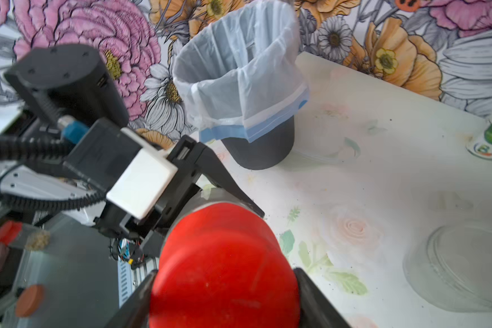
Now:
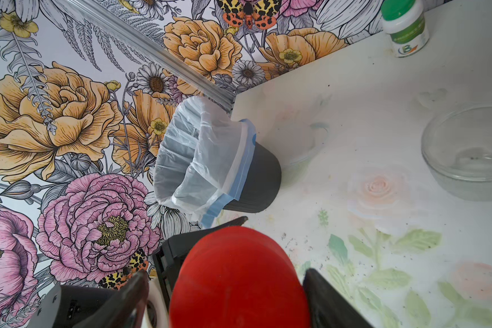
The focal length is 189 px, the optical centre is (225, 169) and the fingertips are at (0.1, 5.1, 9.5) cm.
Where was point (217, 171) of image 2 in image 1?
[255, 100]
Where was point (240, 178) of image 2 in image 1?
[265, 126]
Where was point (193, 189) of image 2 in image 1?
[219, 96]
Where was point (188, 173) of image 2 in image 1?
[229, 76]
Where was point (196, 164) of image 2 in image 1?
[243, 74]
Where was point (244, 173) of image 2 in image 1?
[271, 125]
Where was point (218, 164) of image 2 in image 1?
[261, 95]
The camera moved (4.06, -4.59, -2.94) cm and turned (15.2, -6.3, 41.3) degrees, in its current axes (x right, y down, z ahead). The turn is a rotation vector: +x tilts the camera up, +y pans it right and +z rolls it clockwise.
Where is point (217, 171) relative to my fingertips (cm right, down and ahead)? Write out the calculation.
Match in image 1: (255, 100)
Lens distortion: small, but non-square pixels can throw off triangulation
Depth ≈ 33.2 cm
Right of the camera = (x - centre x) × depth / focal length = (217 - 225) × 33.2 / 189 = -1.4 cm
Down from the camera = (y - centre y) × depth / focal length = (171 - 169) × 33.2 / 189 = 0.4 cm
From the fingertips = (right, down, depth) - fingertips = (-1.4, 0.4, 33.2) - (0.1, 5.1, 9.5) = (-1.5, -4.7, 23.7) cm
If I closed now, would that point be between the fingertips? no
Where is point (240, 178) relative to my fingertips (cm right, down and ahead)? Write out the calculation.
Match in image 1: (265, 126)
Lens distortion: small, but non-square pixels can throw off triangulation
Depth ≈ 35.1 cm
Right of the camera = (x - centre x) × depth / focal length = (240 - 225) × 35.1 / 189 = 2.8 cm
Down from the camera = (y - centre y) × depth / focal length = (178 - 169) × 35.1 / 189 = 1.7 cm
From the fingertips = (right, down, depth) - fingertips = (2.8, 1.7, 35.1) - (0.1, 5.1, 9.5) = (2.7, -3.4, 25.6) cm
If I closed now, would that point be between the fingertips? no
